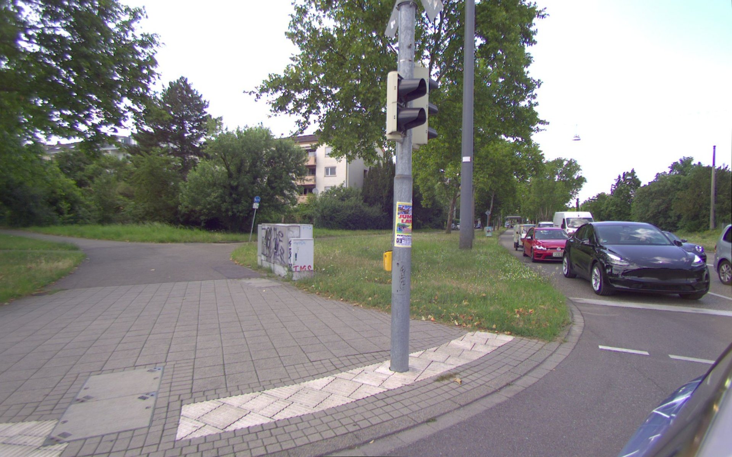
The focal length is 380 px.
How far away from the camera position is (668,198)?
58379mm

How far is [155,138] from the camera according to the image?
127 ft

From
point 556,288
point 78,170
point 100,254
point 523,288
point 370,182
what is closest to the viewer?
point 523,288

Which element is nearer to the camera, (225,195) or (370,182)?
(225,195)

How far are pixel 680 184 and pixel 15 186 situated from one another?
79825 mm

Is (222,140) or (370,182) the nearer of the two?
(222,140)

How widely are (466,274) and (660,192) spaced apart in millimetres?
65528

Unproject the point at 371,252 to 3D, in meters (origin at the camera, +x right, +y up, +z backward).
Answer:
(0.41, -1.10, -15.45)

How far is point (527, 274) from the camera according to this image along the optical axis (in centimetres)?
906

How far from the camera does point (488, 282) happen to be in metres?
8.40

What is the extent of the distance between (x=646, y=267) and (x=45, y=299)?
12.1 metres

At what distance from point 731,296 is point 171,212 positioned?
34.4 m

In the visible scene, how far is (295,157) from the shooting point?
31611mm

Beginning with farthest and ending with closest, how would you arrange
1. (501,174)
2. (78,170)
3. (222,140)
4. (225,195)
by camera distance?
1. (78,170)
2. (501,174)
3. (225,195)
4. (222,140)

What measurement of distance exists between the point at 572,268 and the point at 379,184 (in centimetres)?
4095

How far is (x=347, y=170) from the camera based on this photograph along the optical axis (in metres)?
52.6

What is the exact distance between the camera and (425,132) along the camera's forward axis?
4.11m

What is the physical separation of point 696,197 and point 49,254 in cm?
6465

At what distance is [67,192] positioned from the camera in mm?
36956

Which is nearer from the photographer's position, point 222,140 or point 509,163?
point 222,140

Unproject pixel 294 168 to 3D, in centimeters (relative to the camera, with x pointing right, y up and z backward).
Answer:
(-567, 454, -3232)

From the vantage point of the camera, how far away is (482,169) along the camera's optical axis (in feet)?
117

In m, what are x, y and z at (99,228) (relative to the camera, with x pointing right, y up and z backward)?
(-19.41, -0.30, -28.12)
